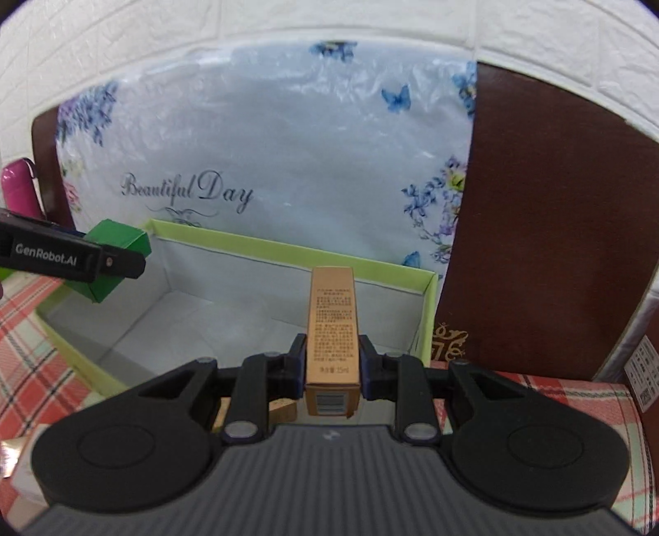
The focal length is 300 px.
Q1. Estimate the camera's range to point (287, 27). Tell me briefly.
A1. 0.180 metres.

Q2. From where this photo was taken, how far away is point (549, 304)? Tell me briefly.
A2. Close to 0.206 metres.

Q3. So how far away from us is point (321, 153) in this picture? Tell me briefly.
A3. Maybe 0.203 metres.

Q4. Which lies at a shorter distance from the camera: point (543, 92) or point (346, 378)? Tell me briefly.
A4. I'd say point (346, 378).

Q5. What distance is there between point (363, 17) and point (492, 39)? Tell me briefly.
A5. I'd say 0.093 metres.

